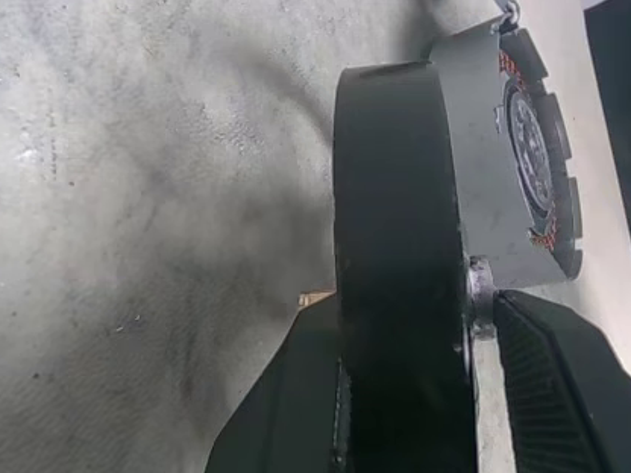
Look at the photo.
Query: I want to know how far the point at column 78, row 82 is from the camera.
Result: The point at column 78, row 82 lies at roughly 0.098 m from the camera.
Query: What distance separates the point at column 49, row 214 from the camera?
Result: The z-distance from the camera to the point at column 49, row 214 is 0.089 m.
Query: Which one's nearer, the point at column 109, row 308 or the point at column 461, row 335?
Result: In the depth comparison of the point at column 109, row 308 and the point at column 461, row 335, the closer one is the point at column 461, row 335.
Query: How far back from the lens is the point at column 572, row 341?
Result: The range from the camera to the point at column 572, row 341 is 0.073 m.
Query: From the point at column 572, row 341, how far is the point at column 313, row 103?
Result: A straight line from the point at column 572, row 341 to the point at column 313, row 103 would be 0.096 m long.
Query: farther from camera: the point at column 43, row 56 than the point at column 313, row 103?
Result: nope
